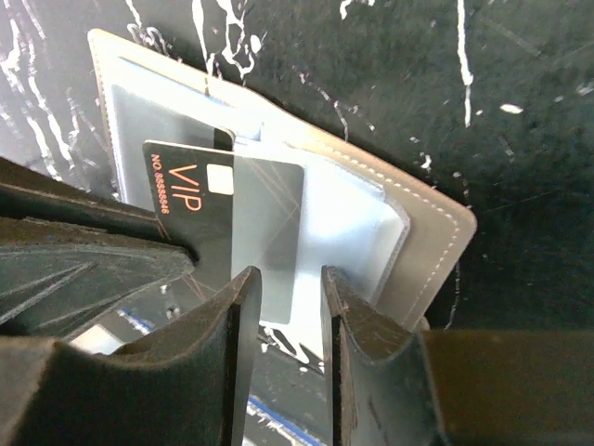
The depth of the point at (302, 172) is 0.130 metres.
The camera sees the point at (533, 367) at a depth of 0.031 metres.
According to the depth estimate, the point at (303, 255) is 0.150 metres from the camera.
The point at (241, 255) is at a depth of 0.159 metres.
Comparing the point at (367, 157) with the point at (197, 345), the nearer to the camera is the point at (197, 345).
